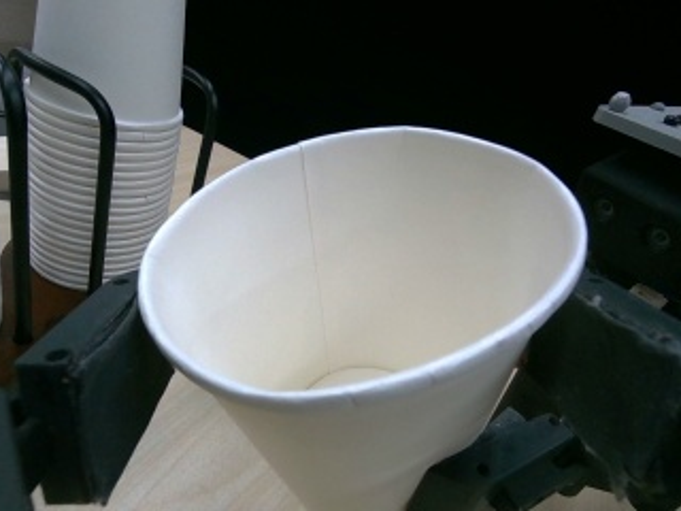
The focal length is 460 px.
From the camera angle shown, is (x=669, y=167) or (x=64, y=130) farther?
(x=64, y=130)

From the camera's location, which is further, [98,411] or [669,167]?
[669,167]

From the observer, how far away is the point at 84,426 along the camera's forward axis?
63 millimetres

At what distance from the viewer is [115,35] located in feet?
0.628

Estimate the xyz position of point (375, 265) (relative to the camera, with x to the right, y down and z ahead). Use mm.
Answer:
(8, 2, 111)

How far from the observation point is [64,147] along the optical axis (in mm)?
206

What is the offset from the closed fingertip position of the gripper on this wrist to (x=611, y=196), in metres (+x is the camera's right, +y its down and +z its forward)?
(0.081, -0.026, 0.034)

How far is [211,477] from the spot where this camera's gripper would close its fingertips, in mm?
135

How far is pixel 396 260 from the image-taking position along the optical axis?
0.107 m

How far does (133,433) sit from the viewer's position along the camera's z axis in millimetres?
77

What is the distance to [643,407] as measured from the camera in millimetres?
65

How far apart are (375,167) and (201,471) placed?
0.541 feet

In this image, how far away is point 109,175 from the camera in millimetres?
200

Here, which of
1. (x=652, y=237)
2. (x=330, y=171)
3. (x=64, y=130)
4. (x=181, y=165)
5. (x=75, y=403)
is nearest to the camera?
(x=75, y=403)

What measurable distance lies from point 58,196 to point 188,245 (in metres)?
0.173

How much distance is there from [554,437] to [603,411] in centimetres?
5.0

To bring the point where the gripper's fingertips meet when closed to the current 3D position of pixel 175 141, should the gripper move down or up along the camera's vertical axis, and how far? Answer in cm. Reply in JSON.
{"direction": "up", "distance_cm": 6.8}

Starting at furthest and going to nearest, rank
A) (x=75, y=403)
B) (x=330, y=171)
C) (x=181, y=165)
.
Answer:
(x=181, y=165) > (x=330, y=171) > (x=75, y=403)

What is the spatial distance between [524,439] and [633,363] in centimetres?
5.5

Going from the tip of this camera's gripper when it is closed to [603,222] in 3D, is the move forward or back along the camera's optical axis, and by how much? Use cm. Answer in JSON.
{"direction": "forward", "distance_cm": 4.0}

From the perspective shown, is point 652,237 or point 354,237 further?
point 652,237

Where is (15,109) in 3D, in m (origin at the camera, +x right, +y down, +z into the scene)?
(-0.115, -0.052, 0.157)

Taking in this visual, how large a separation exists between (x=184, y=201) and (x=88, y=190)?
0.176 metres

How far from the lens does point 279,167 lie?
0.096m

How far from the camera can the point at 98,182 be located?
200 millimetres

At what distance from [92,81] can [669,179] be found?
0.221 meters

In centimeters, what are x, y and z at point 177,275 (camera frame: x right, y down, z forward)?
(-3.0, 0.4, 8.4)
